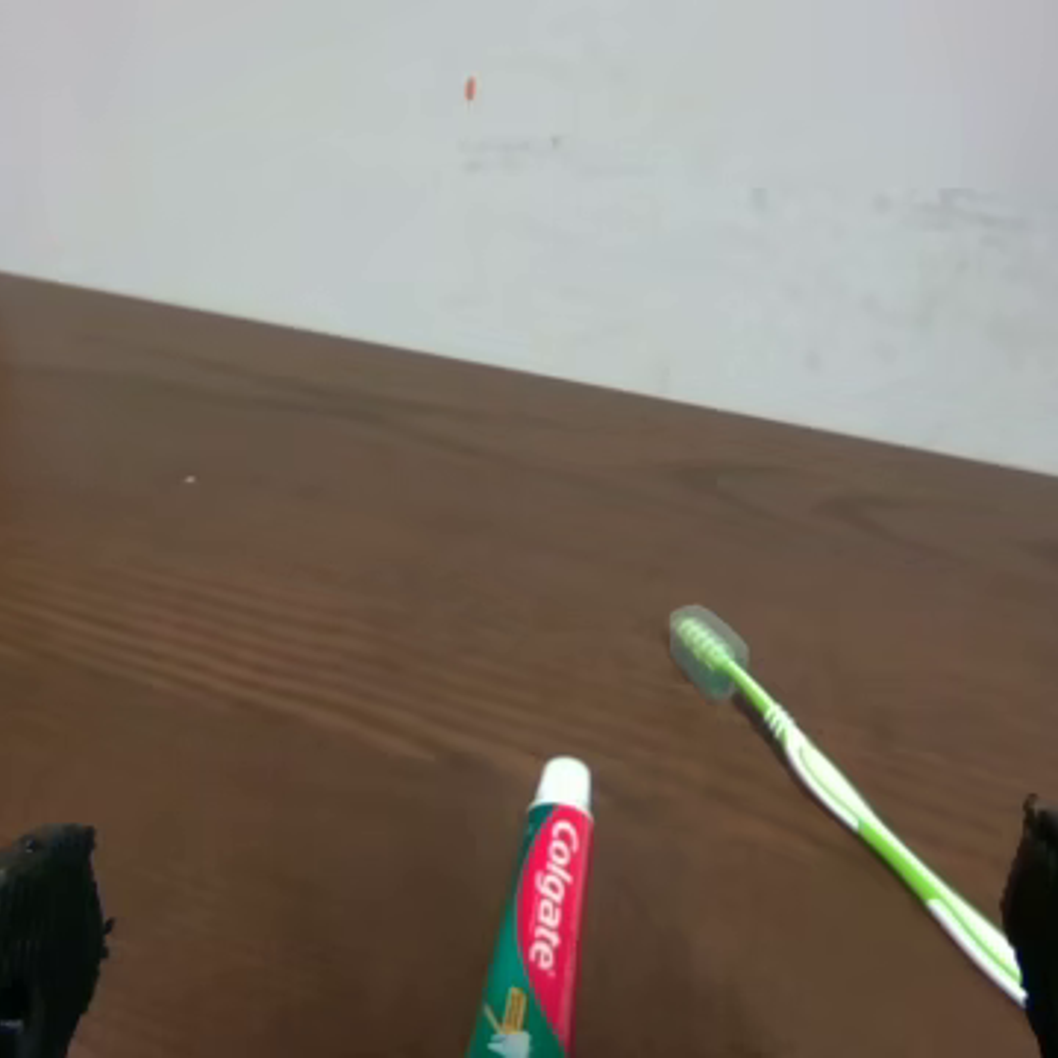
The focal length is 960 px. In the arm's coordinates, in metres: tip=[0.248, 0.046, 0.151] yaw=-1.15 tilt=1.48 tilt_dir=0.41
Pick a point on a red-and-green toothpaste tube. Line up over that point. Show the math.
Red-and-green toothpaste tube: pixel (524, 988)
Going straight down, the gripper lands: below the image
Offset right in the image ~ 0.018 m
Offset up in the image ~ 0.082 m
Image right, in the arm's axes = (cos(yaw), sin(yaw)) = (cos(-1.15), sin(-1.15)) = (0.408, -0.913)
Image up, in the arm's axes = (-sin(yaw), cos(yaw)) = (0.913, 0.408)
Move = offset right * image right + offset up * image up = 0.018 * (0.408, -0.913) + 0.082 * (0.913, 0.408) = (0.082, 0.017) m
Target = tip + move = (0.248, 0.046) + (0.082, 0.017) = (0.330, 0.063) m
Length of the move = sqrt(0.082**2 + 0.017**2) = 0.084 m
Lined up already (within 0.02 m)? 0.084 >= 0.02, so no
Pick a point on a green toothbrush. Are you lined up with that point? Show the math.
Green toothbrush: pixel (709, 648)
Going straight down, the gripper lands: below the image
Offset right in the image ~ 0.087 m
Offset up in the image ~ 0.226 m
Image right, in the arm's axes = (cos(yaw), sin(yaw)) = (cos(-1.15), sin(-1.15)) = (0.408, -0.913)
Image up, in the arm's axes = (-sin(yaw), cos(yaw)) = (0.913, 0.408)
Move = offset right * image right + offset up * image up = 0.087 * (0.408, -0.913) + 0.226 * (0.913, 0.408) = (0.242, 0.013) m
Target = tip + move = (0.248, 0.046) + (0.242, 0.013) = (0.490, 0.059) m
Length of the move = sqrt(0.242**2 + 0.013**2) = 0.242 m
Lined up (within 0.02 m)? 0.242 >= 0.02, so no
